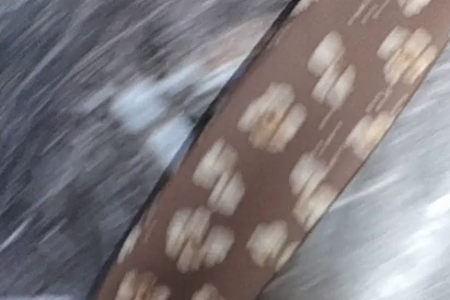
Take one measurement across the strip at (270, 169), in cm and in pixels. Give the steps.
Physical size ≈ 3.1 cm
Opposite edges: (209, 123), (325, 211)
Size in pixels = sqrt((325 - 209)^2 + (211 - 123)^2) = 146 px
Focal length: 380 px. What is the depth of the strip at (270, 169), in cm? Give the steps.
Distance from the camera = focal length * physical size / size in pixels = 380 * 3.1 / 146 = 8.1 cm
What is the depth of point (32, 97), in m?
0.082
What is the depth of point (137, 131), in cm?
8.3
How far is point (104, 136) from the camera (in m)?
0.084
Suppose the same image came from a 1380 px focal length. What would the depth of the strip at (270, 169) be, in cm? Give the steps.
Distance from the camera = focal length * physical size / size in pixels = 1380 * 3.1 / 146 = 29.3 cm
